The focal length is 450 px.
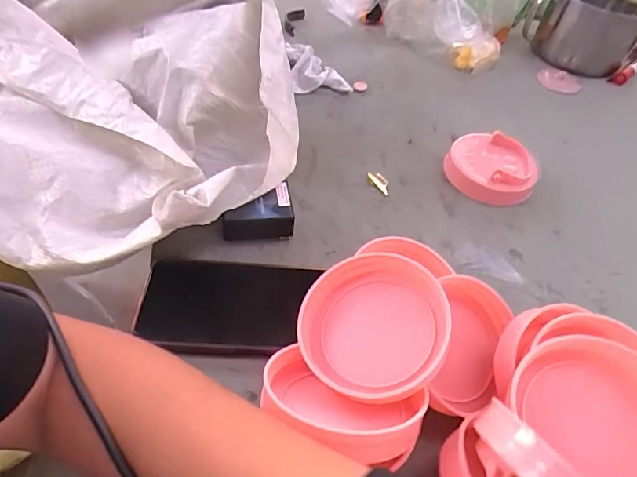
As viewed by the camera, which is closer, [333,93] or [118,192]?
[118,192]

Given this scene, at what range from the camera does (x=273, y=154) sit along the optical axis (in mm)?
402

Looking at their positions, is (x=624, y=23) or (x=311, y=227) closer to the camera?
(x=311, y=227)

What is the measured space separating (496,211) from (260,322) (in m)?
0.27

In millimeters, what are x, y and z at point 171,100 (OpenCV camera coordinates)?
(-146, -137, 445)

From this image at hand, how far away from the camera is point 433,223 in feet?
1.41

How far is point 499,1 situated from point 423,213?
368mm

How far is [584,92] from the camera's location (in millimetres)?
616

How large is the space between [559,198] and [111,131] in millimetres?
452

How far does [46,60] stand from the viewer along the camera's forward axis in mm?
474

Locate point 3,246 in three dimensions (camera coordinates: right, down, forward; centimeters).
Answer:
(-26.5, 0.7, 37.7)

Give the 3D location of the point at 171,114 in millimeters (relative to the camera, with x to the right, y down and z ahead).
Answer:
(-147, -123, 446)

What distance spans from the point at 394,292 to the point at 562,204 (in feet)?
0.84

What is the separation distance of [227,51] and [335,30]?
0.25 m

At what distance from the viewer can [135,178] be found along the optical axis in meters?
0.41

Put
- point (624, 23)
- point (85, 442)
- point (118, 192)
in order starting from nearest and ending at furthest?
1. point (85, 442)
2. point (118, 192)
3. point (624, 23)

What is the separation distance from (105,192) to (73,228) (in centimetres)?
4.2

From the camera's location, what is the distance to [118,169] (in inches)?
16.43

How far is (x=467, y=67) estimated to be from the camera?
0.61m

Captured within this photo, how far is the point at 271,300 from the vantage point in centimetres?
43.3

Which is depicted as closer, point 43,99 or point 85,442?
point 85,442

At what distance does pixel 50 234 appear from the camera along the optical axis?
0.38m

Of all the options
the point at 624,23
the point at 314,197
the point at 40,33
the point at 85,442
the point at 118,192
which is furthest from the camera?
the point at 624,23
